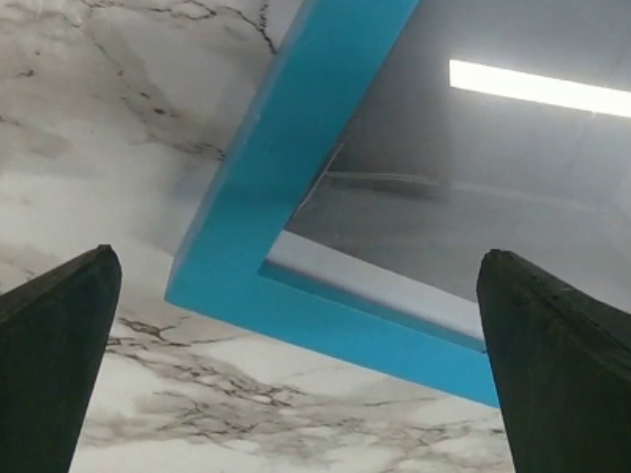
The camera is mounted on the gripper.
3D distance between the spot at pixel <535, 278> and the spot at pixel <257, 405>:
142 millimetres
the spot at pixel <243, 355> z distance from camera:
218 millimetres
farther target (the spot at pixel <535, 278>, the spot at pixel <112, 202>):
the spot at pixel <112, 202>
